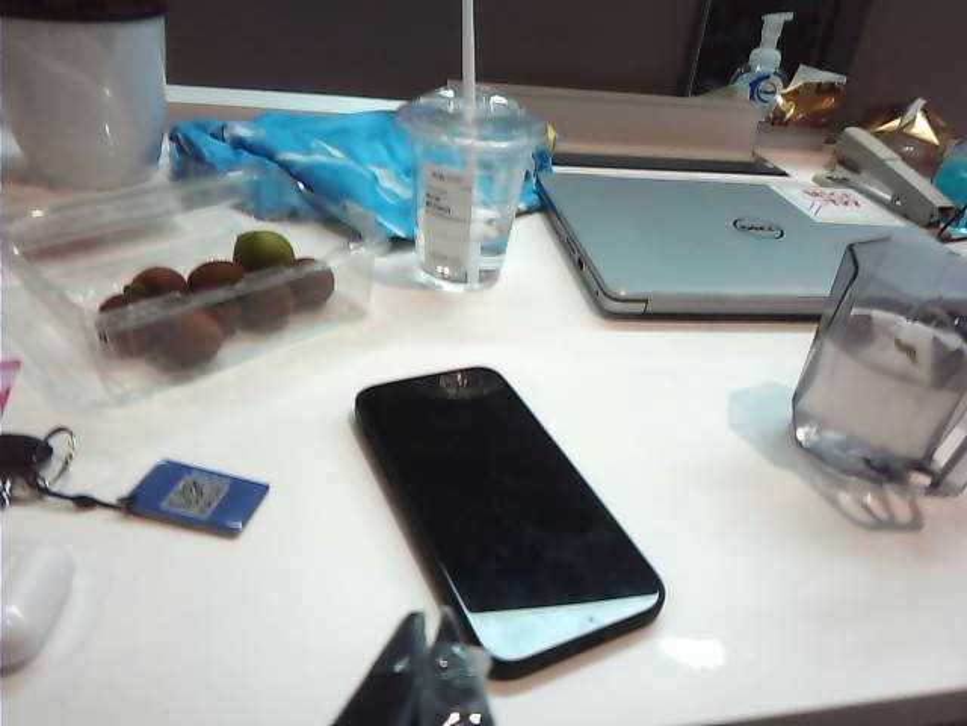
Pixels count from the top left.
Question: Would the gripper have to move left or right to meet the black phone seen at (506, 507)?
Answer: Right.

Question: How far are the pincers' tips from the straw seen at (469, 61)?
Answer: Approximately 41.9 centimeters.

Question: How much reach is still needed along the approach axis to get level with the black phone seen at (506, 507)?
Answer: Approximately 16.0 centimeters.

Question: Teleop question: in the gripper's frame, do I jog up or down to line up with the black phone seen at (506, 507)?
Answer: Down.

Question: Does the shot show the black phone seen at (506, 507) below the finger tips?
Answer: No.

